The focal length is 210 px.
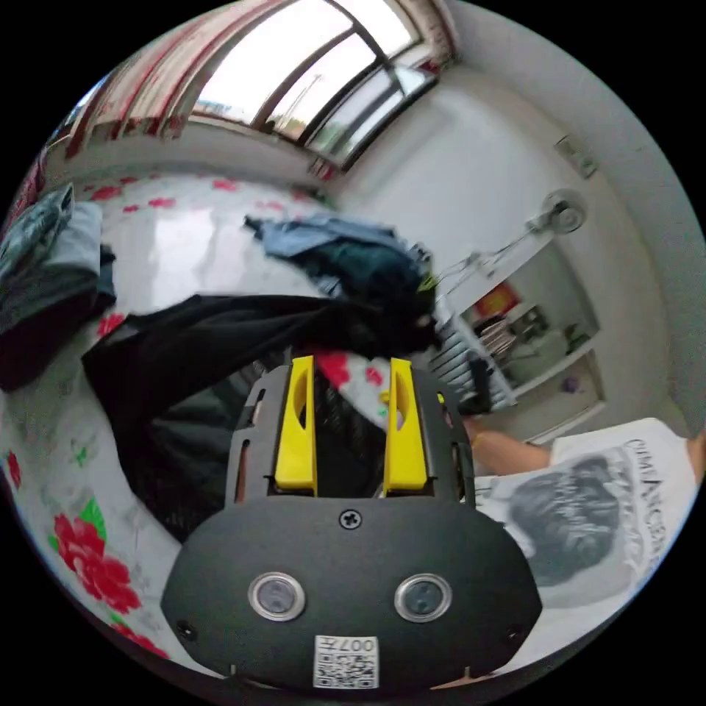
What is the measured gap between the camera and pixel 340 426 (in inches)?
22.30

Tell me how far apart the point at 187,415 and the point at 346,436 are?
1.319ft

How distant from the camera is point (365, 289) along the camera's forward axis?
2.673 feet

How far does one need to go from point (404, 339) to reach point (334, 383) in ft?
1.497

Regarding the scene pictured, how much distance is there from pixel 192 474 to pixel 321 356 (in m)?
0.495

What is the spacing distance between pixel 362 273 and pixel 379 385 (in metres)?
0.462

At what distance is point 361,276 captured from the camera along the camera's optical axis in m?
0.814

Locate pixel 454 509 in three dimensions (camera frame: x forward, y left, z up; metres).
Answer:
(0.047, -0.029, -0.044)

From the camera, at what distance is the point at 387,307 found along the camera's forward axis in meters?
0.841

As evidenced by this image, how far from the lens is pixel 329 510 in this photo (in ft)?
0.157

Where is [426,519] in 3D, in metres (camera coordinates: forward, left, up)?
(0.045, -0.019, -0.044)

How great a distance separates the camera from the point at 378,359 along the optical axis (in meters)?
0.869

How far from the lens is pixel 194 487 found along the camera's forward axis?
0.274m

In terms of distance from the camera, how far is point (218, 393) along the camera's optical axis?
402 millimetres

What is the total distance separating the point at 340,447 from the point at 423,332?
2.276 feet

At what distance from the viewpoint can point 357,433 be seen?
58.9cm

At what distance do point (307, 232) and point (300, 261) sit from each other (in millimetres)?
180

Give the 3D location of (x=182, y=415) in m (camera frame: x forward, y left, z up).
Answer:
(0.321, 0.353, -0.113)
